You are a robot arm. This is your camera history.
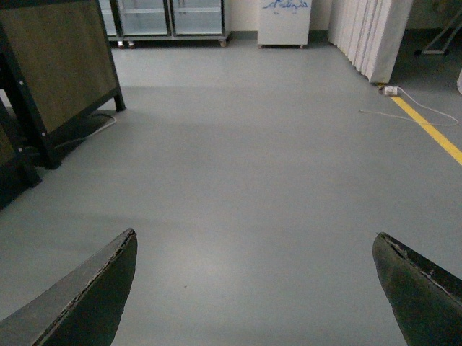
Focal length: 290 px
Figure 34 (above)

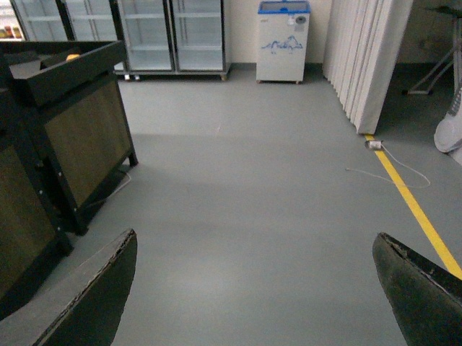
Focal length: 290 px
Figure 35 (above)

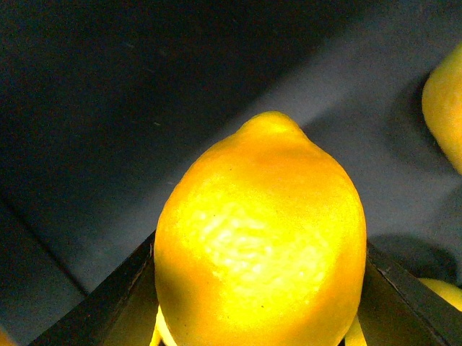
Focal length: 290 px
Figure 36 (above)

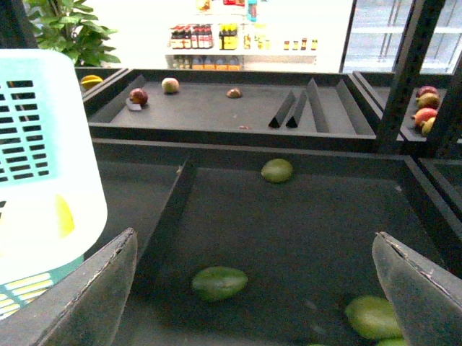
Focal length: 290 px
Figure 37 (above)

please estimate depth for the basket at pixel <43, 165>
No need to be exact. 16 in.
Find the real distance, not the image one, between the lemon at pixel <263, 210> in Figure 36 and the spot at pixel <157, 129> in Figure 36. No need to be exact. 5 in.
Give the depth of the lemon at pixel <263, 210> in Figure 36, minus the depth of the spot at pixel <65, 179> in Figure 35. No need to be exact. -42 in.
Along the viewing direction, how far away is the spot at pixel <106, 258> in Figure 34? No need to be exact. 3 in.
